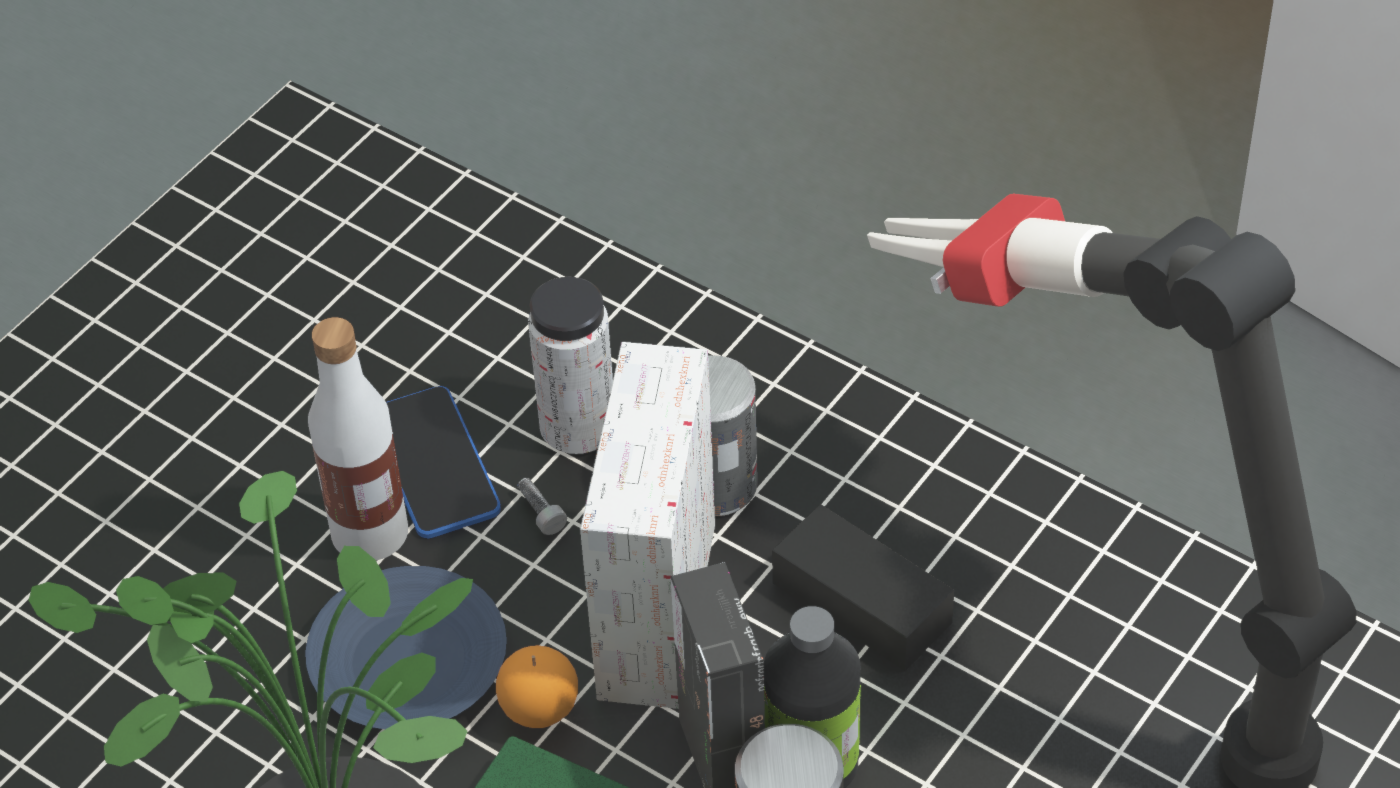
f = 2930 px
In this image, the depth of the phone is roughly 2.3m.
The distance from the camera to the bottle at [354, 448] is 2.2m.
